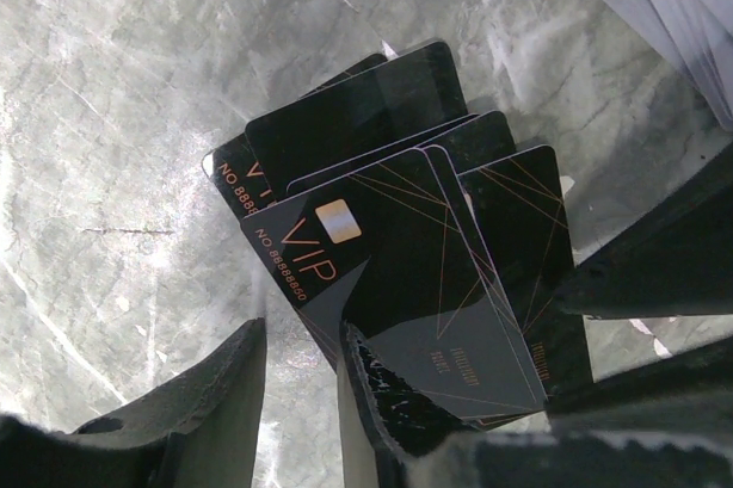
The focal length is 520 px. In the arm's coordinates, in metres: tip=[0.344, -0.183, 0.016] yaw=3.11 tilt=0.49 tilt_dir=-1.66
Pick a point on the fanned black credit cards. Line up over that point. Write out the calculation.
Fanned black credit cards: at (392, 257)
Spot straight below the gripper: (301, 324)
Error right in the image: about 0.025 m
Error up in the image: about 0.023 m
Image right, in the arm's axes = (cos(yaw), sin(yaw)) = (cos(3.11), sin(3.11)) = (-1.000, 0.032)
Image up, in the arm's axes = (-sin(yaw), cos(yaw)) = (-0.032, -1.000)
Move = error right * image right + error up * image up = 0.025 * (-1.000, 0.032) + 0.023 * (-0.032, -1.000) = (-0.026, -0.022) m
New position = tip + move = (0.344, -0.183) + (-0.026, -0.022) = (0.318, -0.205) m
Distance to move = sqrt((-0.026)^2 + (-0.022)^2) = 0.034 m
Lined up before the move (within 0.02 m)? 0.034 >= 0.02, so no
